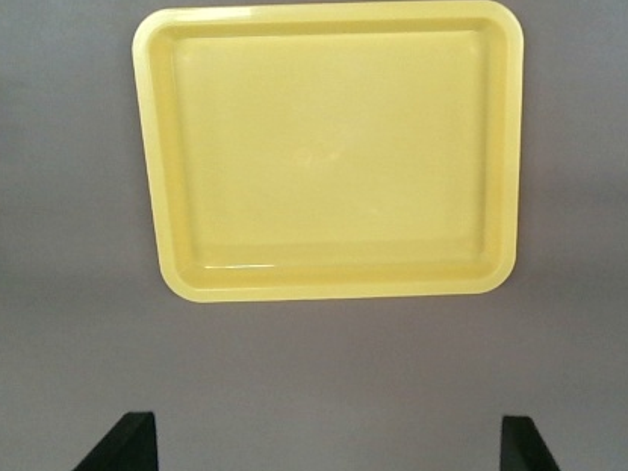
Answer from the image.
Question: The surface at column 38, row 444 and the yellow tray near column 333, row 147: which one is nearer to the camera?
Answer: yellow tray near column 333, row 147

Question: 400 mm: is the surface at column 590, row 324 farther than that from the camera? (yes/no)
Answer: Yes.

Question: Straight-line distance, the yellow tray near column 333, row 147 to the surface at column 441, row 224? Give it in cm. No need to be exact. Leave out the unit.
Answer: 13

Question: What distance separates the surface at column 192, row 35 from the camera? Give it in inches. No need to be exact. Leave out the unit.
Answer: 21

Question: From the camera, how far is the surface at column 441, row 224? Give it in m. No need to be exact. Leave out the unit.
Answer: 0.56

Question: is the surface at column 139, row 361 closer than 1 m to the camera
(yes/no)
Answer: Yes.

